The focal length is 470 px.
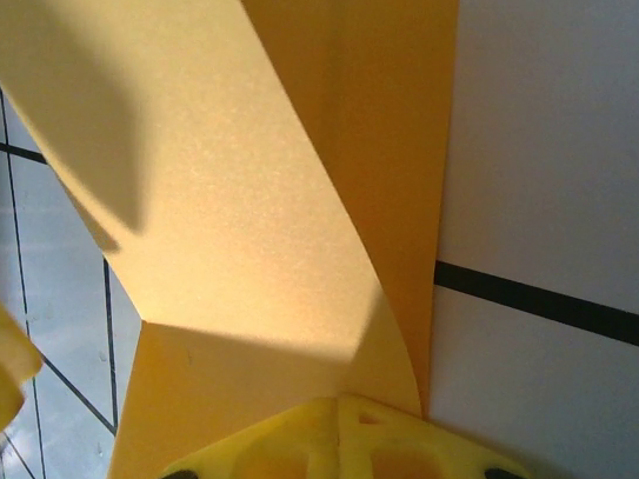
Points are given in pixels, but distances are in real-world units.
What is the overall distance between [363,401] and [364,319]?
0.053ft

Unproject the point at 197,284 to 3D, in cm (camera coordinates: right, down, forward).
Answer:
(-2.9, 1.1, 11.1)

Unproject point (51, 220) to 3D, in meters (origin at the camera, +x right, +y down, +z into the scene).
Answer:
(-0.111, -0.008, 0.194)

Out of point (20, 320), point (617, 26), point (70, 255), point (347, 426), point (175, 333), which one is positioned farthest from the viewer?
point (20, 320)

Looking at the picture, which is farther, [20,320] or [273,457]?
[20,320]

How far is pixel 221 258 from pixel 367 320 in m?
0.036

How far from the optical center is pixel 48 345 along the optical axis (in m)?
0.222

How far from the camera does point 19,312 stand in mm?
249

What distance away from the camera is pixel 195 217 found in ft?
0.318

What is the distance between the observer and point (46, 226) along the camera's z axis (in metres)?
0.198

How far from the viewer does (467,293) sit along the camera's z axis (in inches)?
2.82

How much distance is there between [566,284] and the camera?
0.062 metres

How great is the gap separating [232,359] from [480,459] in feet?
0.216

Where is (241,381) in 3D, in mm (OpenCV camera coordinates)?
(-19, 35, 113)

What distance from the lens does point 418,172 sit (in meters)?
0.072

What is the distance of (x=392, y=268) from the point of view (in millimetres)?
75

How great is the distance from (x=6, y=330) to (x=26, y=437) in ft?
0.747

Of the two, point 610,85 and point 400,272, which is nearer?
point 610,85

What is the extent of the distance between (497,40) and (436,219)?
0.027 metres

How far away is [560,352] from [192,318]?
8.8 centimetres

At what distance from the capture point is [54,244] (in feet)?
0.639

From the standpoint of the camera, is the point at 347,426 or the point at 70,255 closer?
the point at 347,426

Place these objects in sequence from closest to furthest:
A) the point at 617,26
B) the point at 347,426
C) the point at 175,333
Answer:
the point at 617,26
the point at 347,426
the point at 175,333
